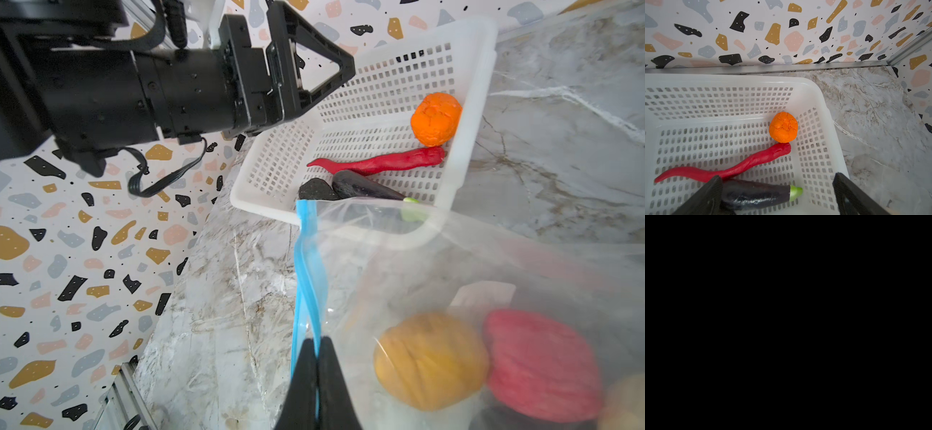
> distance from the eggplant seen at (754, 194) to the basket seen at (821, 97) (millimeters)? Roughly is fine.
198 mm
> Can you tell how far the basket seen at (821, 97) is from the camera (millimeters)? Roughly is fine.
230 mm
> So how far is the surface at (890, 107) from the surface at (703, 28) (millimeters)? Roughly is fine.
580 mm
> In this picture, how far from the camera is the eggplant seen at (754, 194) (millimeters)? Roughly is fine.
192 mm
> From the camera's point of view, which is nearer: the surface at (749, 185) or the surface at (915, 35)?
the surface at (749, 185)
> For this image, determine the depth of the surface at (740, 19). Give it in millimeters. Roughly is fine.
245 mm
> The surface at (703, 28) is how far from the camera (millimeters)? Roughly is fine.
234 mm
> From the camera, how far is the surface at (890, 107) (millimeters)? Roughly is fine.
451 mm
